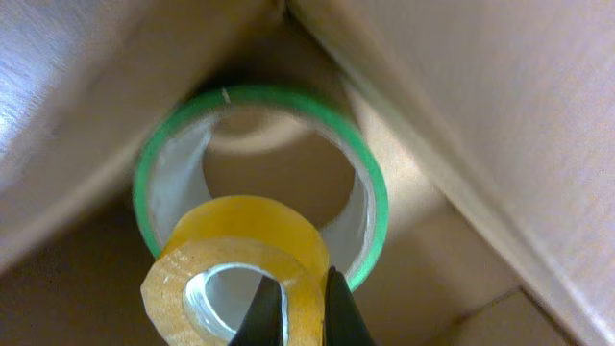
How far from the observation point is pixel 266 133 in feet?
0.50

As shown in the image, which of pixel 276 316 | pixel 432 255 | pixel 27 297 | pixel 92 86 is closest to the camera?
pixel 276 316

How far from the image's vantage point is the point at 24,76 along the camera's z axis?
0.15 m

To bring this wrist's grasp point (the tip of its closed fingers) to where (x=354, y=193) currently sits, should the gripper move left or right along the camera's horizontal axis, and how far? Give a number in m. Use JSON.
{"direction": "right", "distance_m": 0.025}

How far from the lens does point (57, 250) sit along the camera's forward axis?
0.13m

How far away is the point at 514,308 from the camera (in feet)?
0.58

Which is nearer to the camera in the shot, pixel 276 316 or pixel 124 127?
pixel 276 316

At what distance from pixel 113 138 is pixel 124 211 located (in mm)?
40

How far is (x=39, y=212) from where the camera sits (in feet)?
0.57

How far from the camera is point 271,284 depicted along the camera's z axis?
0.08m

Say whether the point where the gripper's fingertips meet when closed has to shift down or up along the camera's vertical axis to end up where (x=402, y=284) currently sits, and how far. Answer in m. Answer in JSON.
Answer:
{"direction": "down", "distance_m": 0.029}

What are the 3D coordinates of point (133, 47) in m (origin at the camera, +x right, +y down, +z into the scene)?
(-0.079, -0.057, 0.143)

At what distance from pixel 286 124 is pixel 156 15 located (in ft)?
0.25

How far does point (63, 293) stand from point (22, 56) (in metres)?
0.11

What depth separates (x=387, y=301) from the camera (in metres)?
0.18

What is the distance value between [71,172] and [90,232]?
40 mm

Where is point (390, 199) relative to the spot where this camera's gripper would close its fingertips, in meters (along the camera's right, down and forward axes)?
(0.044, -0.021, 0.066)

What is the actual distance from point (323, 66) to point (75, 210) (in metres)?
0.16

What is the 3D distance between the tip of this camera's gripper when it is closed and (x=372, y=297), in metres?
0.10

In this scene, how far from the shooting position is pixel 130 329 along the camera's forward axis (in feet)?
0.44

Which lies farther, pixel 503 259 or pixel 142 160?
pixel 503 259

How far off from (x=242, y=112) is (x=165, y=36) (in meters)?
0.05

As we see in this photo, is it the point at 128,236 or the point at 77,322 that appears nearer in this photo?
the point at 77,322

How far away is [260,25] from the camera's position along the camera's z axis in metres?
0.14

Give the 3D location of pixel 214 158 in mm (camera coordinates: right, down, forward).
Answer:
(-46, -7, 159)

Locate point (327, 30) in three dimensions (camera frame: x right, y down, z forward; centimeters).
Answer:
(1.0, -6.1, 13.4)

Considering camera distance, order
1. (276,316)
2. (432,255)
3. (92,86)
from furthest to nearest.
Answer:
(432,255) > (92,86) > (276,316)
